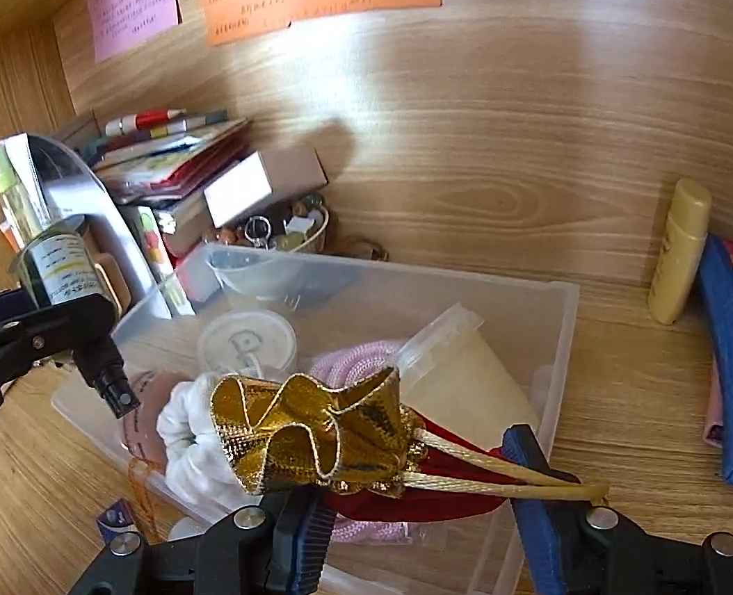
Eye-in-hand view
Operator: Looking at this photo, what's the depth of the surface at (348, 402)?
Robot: 8.4 centimeters
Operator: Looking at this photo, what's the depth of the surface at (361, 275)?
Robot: 24.5 centimeters
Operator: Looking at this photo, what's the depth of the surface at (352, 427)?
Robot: 8.1 centimeters
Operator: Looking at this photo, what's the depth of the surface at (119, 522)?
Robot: 20.1 centimeters
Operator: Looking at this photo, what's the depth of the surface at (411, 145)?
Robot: 31.4 centimeters
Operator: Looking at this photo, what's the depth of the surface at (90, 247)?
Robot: 32.0 centimeters
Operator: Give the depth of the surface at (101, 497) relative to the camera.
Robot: 22.5 centimeters
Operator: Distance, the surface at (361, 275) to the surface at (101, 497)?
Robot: 22.8 centimeters
